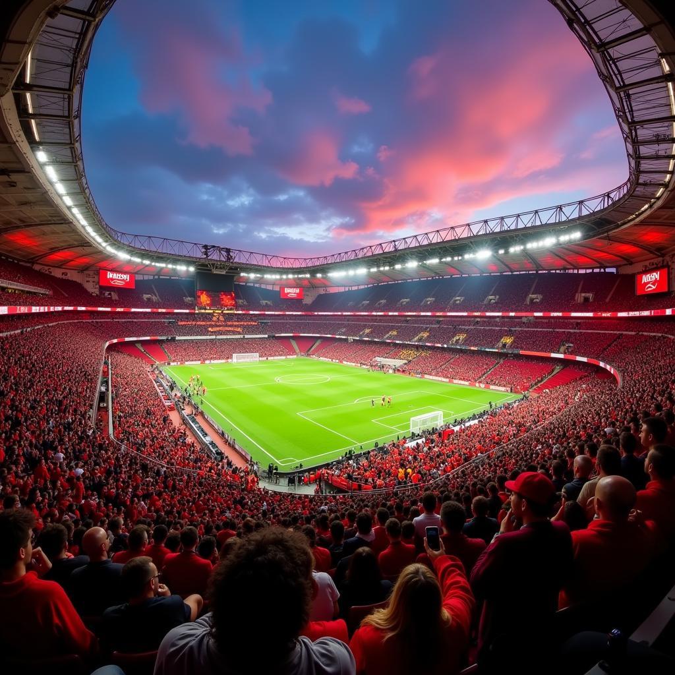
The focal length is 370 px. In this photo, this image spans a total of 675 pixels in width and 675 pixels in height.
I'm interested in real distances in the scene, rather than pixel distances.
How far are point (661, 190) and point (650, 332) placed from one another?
66.7 ft

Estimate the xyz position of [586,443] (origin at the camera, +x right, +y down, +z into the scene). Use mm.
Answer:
(6436, 2736, 9516)

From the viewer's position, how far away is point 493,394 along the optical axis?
136 feet

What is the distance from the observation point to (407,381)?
4884 centimetres

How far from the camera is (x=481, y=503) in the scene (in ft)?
18.1

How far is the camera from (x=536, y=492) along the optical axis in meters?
2.81

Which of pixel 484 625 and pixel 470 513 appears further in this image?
pixel 470 513

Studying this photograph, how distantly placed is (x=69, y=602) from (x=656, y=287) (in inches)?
1723

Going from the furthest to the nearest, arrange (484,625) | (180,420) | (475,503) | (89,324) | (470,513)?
(89,324)
(180,420)
(470,513)
(475,503)
(484,625)

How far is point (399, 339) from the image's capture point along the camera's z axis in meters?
63.8

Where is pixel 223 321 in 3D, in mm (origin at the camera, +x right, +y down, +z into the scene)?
(-23838, -3386, 77125)

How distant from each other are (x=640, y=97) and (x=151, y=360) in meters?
60.0

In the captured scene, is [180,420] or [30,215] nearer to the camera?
[30,215]

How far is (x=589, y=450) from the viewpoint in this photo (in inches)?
336

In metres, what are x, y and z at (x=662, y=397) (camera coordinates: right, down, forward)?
(13.26, 2.46, 15.02)

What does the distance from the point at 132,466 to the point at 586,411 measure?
22.5 m

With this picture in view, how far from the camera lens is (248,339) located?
7556 centimetres

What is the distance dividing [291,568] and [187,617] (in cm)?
193

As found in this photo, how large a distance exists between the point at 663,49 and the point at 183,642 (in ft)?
54.7

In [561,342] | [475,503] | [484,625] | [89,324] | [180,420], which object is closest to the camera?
[484,625]

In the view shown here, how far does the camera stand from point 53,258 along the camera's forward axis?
4444 centimetres

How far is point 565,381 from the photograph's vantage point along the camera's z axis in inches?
1547

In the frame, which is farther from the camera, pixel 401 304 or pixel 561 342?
pixel 401 304
